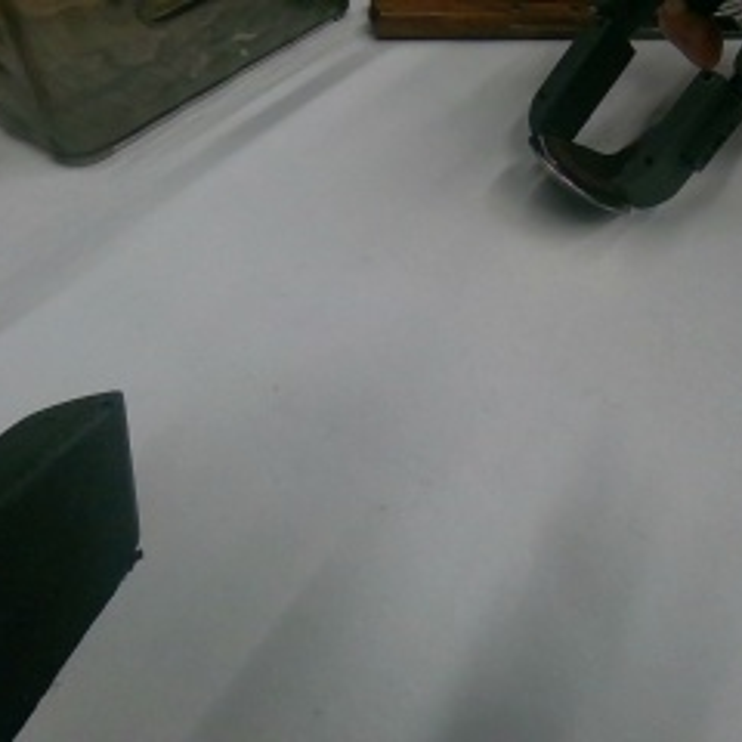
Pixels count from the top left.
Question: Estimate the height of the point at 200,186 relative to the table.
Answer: 0.0 cm

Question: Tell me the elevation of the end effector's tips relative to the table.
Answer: 4.0 cm

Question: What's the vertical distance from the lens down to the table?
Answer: 13.3 cm

